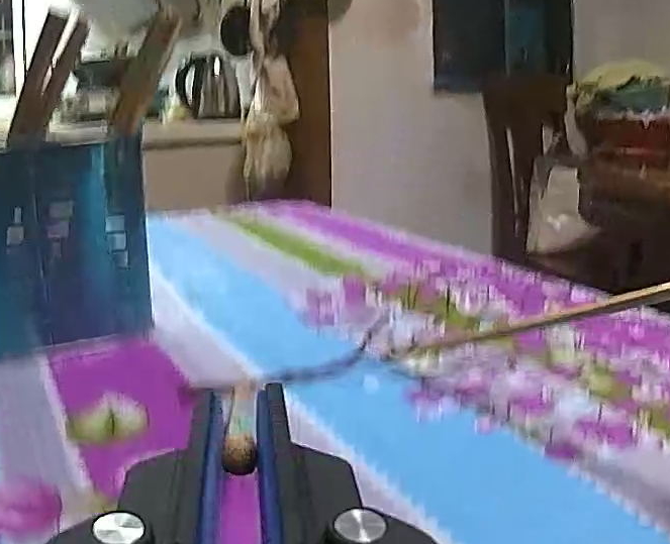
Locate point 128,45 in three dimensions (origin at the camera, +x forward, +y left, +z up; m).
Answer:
(2.673, 0.945, 1.071)

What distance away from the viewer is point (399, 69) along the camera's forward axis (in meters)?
1.633

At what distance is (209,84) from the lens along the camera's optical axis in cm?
178.5

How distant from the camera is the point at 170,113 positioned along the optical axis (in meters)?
1.968

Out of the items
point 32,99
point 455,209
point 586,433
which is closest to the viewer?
point 586,433

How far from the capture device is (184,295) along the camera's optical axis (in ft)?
1.597

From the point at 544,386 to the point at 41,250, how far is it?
310 mm

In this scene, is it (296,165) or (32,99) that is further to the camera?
(296,165)

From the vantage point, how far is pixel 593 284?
1617 mm

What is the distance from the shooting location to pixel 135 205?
399 millimetres

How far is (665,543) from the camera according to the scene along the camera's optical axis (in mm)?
203

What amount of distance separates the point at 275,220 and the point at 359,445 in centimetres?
50.3

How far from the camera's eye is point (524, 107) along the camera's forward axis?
6.276 feet

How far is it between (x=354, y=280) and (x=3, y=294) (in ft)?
0.922

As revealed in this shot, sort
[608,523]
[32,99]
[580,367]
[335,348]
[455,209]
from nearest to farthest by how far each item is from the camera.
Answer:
[608,523], [32,99], [580,367], [335,348], [455,209]

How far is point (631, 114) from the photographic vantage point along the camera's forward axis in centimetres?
190.5

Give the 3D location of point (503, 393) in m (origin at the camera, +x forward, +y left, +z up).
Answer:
(0.330, -0.094, -0.066)

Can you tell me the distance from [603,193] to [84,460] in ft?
3.186

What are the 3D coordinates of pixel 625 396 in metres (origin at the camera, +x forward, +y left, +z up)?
(0.317, -0.164, -0.069)

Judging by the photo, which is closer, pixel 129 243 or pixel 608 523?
pixel 608 523

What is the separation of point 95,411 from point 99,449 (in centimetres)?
4.0

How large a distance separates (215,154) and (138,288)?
135.3cm

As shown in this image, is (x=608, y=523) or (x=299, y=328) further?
(x=299, y=328)
